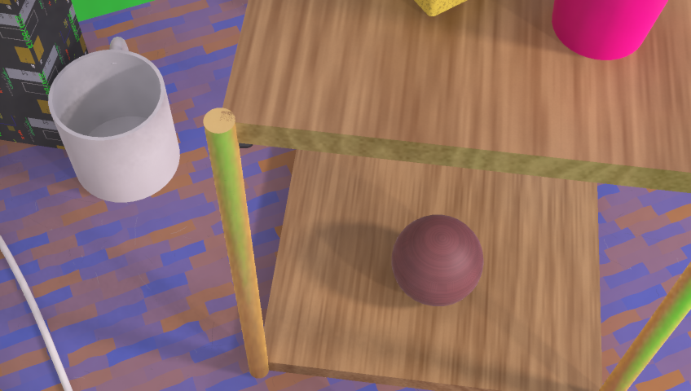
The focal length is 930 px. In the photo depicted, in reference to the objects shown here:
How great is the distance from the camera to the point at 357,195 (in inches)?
29.30

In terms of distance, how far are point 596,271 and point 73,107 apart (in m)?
0.432

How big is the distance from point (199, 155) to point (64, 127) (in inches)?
5.02

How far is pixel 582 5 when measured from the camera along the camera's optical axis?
0.420 metres

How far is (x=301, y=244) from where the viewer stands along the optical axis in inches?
28.33

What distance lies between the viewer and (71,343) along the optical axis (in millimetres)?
690

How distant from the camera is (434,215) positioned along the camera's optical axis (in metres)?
0.672

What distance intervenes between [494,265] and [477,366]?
0.085m

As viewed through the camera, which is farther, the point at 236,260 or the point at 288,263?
the point at 288,263

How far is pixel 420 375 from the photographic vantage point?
66.5 cm

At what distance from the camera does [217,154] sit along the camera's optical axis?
434 mm

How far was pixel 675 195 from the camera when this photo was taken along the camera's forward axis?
769 mm

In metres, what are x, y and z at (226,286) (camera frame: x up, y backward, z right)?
(-0.070, -0.717, -0.092)

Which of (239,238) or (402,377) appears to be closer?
(239,238)

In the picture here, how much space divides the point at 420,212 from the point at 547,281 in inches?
4.40

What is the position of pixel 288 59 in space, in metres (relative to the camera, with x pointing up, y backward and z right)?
(0.065, -0.443, -0.027)
